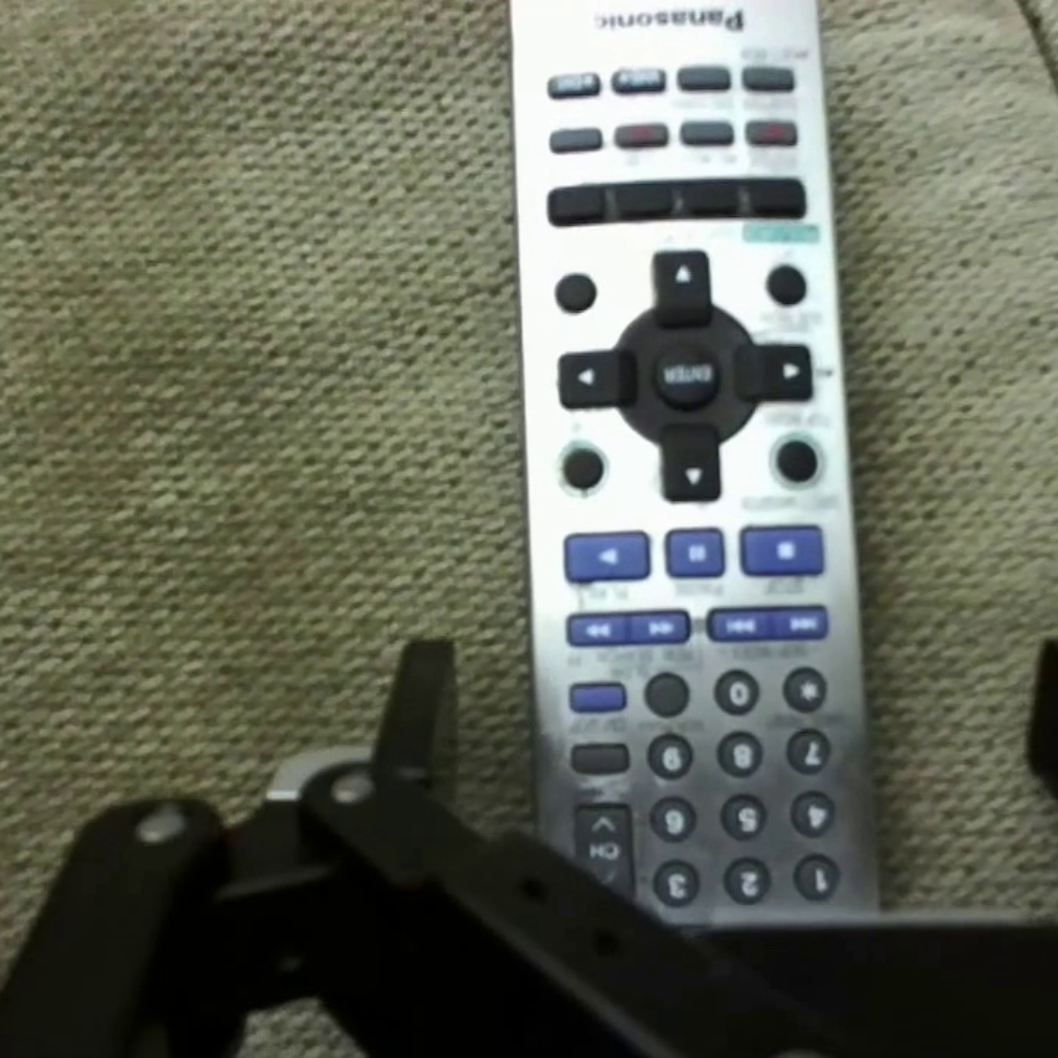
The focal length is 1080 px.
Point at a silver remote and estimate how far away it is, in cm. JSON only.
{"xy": [700, 707], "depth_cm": 15.9}
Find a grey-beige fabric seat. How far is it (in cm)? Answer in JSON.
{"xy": [60, 259], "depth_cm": 18.8}
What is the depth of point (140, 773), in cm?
16.9
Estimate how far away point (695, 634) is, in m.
0.160
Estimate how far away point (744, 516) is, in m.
0.161
